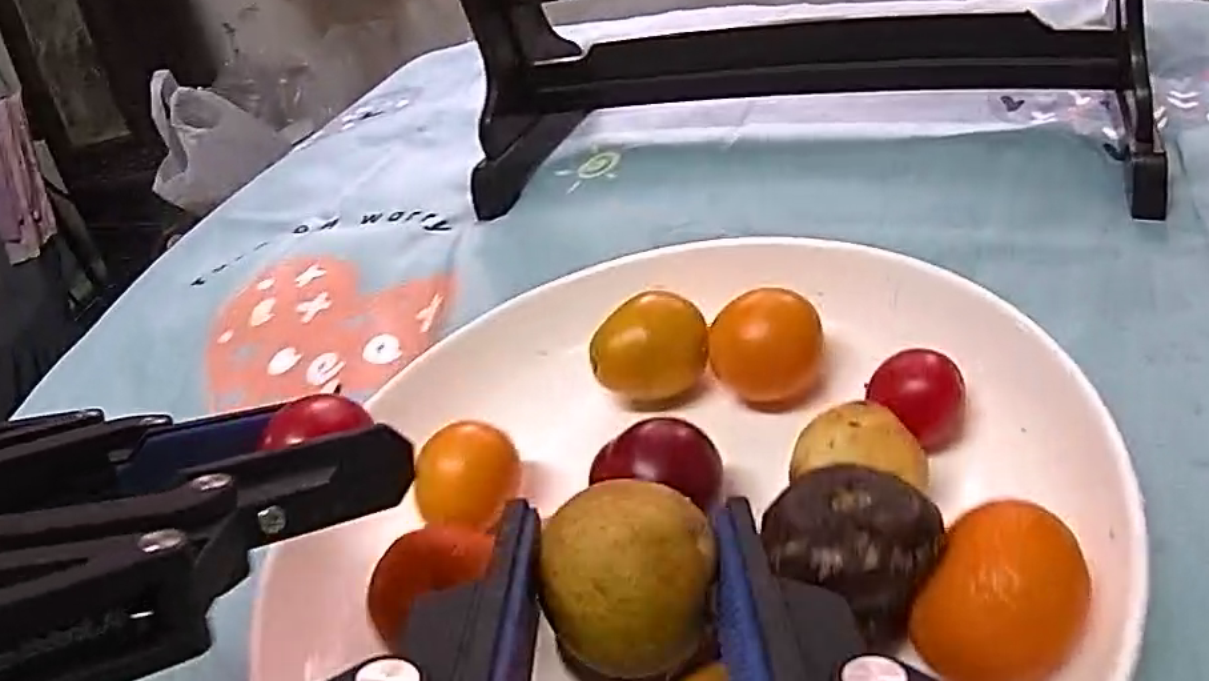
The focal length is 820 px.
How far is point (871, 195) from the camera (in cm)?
36.7
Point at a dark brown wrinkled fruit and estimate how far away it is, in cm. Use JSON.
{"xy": [854, 532], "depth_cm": 17.3}
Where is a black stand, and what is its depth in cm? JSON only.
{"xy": [543, 81], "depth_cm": 47.1}
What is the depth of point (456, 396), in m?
0.302
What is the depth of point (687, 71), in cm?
43.7
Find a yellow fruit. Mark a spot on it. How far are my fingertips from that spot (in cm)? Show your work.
Where the fingertips would meet: at (641, 543), depth ≈ 12.9 cm
Yellow fruit: at (860, 436), depth ≈ 21.1 cm
Forward = object depth − fingertip depth = 21.1 − 12.9 = 8.2 cm
Right of the fingertips ≈ 5.9 cm
Down from the fingertips ≈ -0.5 cm
Straight-line distance = √(forward² + right² + down²) = √(8.2² + 5.9² + (-0.5)²) = 10.1 cm
